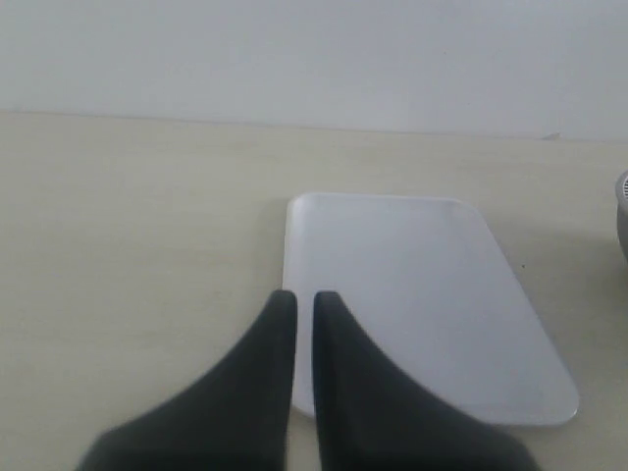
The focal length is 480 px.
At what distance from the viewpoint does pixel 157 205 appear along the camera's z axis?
1.653 ft

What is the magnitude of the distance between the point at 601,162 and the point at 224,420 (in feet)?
2.358

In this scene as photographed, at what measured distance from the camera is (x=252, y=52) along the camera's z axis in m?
0.635

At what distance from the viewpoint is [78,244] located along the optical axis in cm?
44.2

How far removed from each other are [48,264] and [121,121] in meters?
0.317

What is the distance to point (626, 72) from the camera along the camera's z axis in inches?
25.41

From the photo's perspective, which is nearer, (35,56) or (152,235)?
(152,235)

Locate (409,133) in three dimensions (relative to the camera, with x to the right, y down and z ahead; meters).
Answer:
(0.141, -0.115, 0.699)

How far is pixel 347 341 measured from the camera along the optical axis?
0.293 feet

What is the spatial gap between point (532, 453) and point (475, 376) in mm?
59

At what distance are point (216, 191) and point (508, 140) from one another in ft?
1.401

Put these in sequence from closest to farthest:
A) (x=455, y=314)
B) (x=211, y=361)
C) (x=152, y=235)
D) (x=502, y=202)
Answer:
(x=211, y=361) < (x=455, y=314) < (x=152, y=235) < (x=502, y=202)

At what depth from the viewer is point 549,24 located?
61.1 centimetres

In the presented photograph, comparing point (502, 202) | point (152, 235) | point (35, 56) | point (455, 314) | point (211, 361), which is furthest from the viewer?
point (35, 56)

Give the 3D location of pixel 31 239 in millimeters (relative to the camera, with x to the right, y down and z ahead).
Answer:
(-254, 24, 443)

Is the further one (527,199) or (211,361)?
(527,199)

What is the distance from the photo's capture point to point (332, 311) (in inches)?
4.08

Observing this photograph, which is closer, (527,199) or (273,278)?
(273,278)

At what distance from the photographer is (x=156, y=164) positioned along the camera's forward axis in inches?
22.82

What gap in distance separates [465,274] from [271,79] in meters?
0.376

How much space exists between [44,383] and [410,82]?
54.1cm

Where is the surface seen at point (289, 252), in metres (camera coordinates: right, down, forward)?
(-0.020, 0.036, 0.446)

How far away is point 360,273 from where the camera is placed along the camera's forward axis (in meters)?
0.429
